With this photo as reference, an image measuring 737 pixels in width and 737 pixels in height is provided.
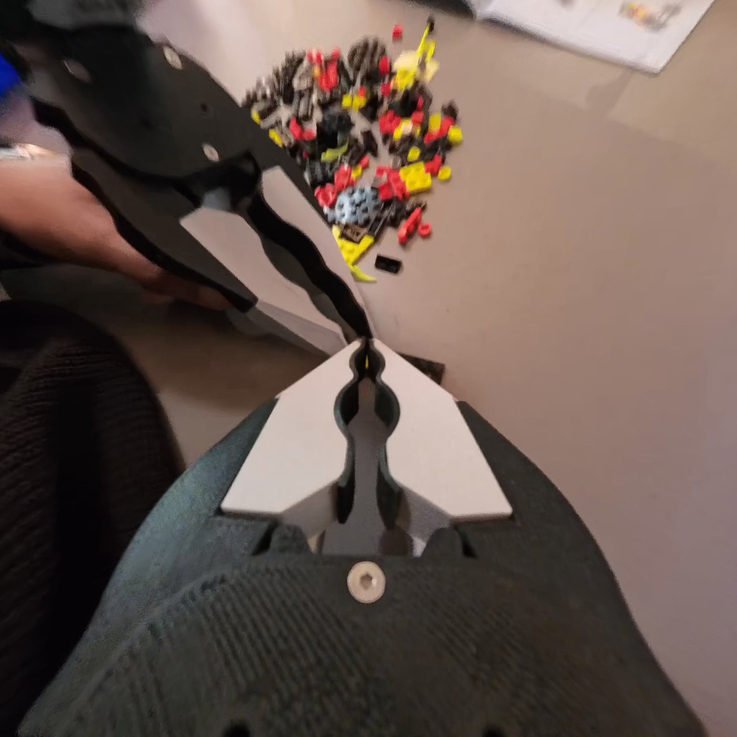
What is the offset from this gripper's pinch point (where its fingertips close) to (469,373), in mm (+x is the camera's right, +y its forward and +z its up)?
(57, 22, -17)

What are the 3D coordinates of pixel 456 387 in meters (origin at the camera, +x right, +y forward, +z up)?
(0.050, 0.174, -0.010)

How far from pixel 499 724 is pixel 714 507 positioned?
0.580 ft

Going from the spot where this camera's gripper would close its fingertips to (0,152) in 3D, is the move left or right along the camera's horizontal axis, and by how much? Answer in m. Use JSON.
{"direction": "left", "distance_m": 0.194}

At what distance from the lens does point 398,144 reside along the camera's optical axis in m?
0.218

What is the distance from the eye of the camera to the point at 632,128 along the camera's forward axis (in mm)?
195

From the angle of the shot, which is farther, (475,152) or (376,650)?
(475,152)

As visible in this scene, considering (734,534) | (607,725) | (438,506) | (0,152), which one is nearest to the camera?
(607,725)

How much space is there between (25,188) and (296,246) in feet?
0.412

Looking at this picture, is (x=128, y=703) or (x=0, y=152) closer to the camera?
(x=128, y=703)

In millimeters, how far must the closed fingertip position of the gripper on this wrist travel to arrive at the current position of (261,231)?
79

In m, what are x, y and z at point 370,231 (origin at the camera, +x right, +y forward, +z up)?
(0.002, 0.205, 0.091)

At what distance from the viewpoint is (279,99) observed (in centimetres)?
25.5

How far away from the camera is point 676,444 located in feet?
0.490

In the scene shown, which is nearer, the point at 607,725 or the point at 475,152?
the point at 607,725

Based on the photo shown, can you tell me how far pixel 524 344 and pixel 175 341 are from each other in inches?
8.82

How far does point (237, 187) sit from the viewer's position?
15.3cm

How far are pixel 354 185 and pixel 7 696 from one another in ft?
0.961

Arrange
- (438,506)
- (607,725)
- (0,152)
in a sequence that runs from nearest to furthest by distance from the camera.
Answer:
(607,725) < (438,506) < (0,152)

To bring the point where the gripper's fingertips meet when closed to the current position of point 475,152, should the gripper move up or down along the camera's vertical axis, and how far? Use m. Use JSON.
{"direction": "up", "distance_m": 0.133}

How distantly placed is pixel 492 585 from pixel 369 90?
0.974ft

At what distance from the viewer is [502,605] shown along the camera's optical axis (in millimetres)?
47

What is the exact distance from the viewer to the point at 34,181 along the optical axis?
0.475ft

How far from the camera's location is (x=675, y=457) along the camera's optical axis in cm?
14.8

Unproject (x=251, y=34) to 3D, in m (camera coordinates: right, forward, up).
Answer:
(-0.106, 0.282, 0.304)

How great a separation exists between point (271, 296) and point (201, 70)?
0.105m

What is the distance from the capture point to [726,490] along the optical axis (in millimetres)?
142
